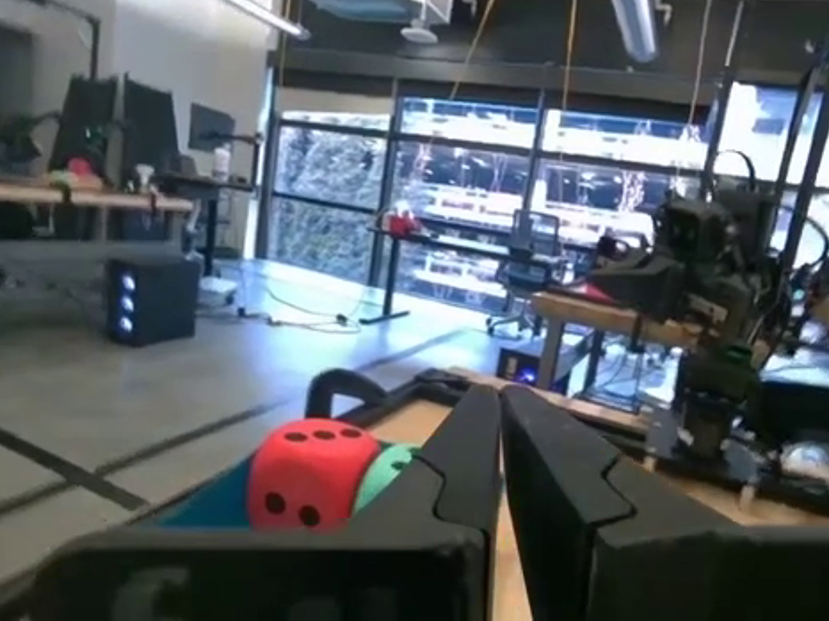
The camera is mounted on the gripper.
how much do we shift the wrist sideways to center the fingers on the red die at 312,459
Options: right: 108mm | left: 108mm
left: 108mm
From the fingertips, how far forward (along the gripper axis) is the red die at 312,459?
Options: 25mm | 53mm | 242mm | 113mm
242mm
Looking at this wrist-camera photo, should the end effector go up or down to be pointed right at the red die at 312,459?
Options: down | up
down
